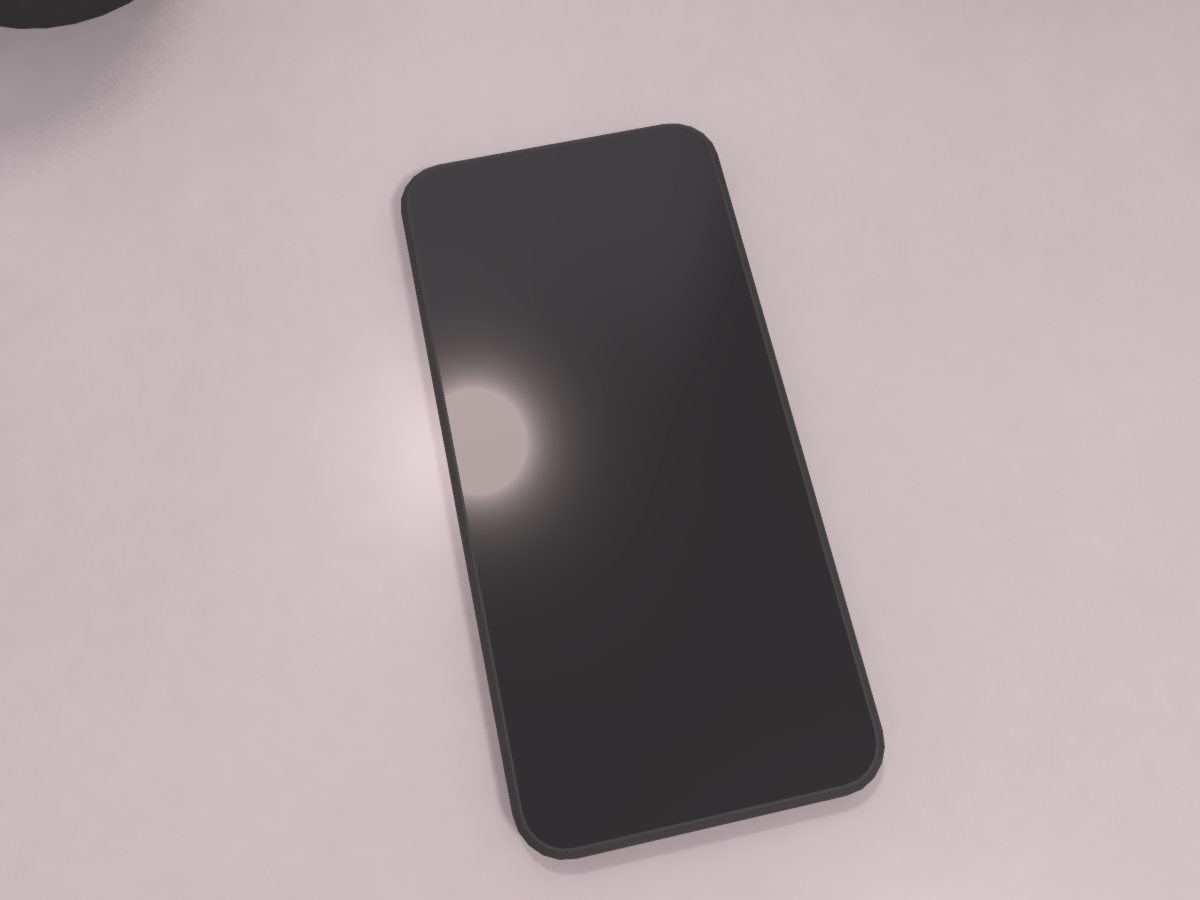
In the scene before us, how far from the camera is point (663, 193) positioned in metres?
0.237

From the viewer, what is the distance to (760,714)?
20.4cm

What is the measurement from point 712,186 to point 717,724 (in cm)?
11.3

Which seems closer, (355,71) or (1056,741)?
(1056,741)

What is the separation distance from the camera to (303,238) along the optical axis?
24.1 cm

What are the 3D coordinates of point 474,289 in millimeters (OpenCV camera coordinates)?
(-26, -34, 229)

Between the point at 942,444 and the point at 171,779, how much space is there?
167 mm

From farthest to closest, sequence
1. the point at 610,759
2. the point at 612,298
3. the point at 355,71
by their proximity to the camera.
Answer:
the point at 355,71, the point at 612,298, the point at 610,759

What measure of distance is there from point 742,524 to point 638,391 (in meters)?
0.034

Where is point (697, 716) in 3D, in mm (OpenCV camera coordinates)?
(18, 50, 204)

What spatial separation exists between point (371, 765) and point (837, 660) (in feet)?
0.297

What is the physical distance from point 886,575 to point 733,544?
0.033 meters

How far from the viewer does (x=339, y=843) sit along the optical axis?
204 millimetres

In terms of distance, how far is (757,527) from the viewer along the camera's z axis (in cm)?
21.5

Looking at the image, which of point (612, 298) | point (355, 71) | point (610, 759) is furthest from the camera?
point (355, 71)

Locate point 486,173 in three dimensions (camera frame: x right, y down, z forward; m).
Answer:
(-0.025, -0.060, 0.237)

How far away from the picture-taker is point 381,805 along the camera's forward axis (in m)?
0.206

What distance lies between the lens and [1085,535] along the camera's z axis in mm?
224

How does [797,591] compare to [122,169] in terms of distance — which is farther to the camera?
[122,169]

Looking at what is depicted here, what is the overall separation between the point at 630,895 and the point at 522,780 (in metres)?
0.030

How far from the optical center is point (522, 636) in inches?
8.17

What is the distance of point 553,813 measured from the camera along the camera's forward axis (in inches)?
7.80
